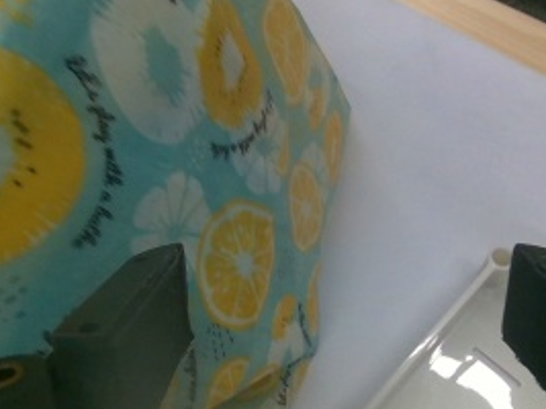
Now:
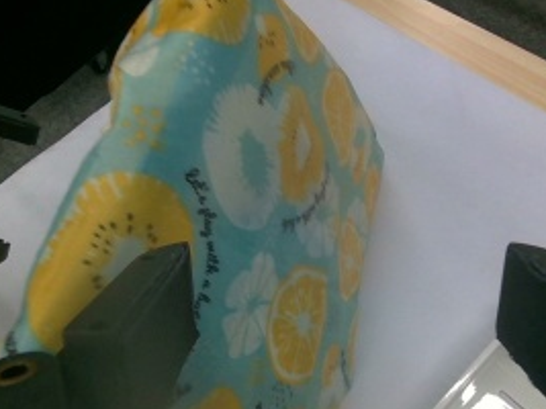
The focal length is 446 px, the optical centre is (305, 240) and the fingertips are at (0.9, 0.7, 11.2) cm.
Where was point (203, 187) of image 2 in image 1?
[93, 81]
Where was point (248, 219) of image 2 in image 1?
[159, 130]
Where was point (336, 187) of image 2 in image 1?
[282, 120]
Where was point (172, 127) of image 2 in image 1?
[44, 0]
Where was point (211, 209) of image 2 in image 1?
[107, 110]
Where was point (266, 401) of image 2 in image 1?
[200, 345]
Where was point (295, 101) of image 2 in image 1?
[219, 8]
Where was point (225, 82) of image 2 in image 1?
out of view
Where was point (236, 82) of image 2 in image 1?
out of view
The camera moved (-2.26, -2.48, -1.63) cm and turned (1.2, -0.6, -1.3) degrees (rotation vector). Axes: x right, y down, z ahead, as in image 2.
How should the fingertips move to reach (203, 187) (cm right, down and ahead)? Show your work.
Same point in image 1: (93, 81)
Lens distortion: small
Corrected for the turn = (93, 81) rotated by (-1.2, 0.6, 1.3) degrees = (104, 88)
Shift in x = 104 − 203 = -99 px
Pixels from centre = 104 − 305 = -201 px
Depth = (focal length × move right − pixels from centre × move ahead) ÷ shift = (446 × (-2.26) − (-201) × (-1.63)) ÷ (-99) = (-1007.96 − 327.63) ÷ (-99) = -1335.59 ÷ (-99) = 13.5 cm
Right of the camera = (x − centre x) × depth ÷ focal length = (203 − 305) × 13.5 ÷ 446 = -3.1 cm
Down from the camera = (y − centre y) × depth ÷ focal length = (187 − 240) × 13.5 ÷ 446 = -1.6 cm
From the fingertips = (right, down, depth) − fingertips = (-3.1, -1.6, 13.5) − (0.9, 0.7, 11.2) = (-4.0, -2.3, 2.3) cm
Would closing now pinch that exact spot? no
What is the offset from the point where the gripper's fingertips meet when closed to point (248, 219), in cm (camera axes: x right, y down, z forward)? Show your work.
Same point in image 1: (159, 130)
Lens distortion: small
Corrected for the turn = (159, 130) rotated by (-1.2, 0.6, 1.3) degrees = (167, 137)
Shift in y = 137 − 219 = -82 px
Pixels from centre = 137 − 240 = -103 px
Depth = (focal length × move down − pixels from centre × move ahead) ÷ shift = (446 × (-2.48) − (-103) × (-1.63)) ÷ (-82) = (-1106.08 − 167.89) ÷ (-82) = -1273.97 ÷ (-82) = 15.5 cm
Right of the camera = (x − centre x) × depth ÷ focal length = (248 − 305) × 15.5 ÷ 446 = -2.0 cm
Down from the camera = (y − centre y) × depth ÷ focal length = (219 − 240) × 15.5 ÷ 446 = -0.7 cm
From the fingertips = (right, down, depth) − fingertips = (-2.0, -0.7, 15.5) − (0.9, 0.7, 11.2) = (-2.9, -1.4, 4.3) cm
Would closing now pinch that exact spot? no
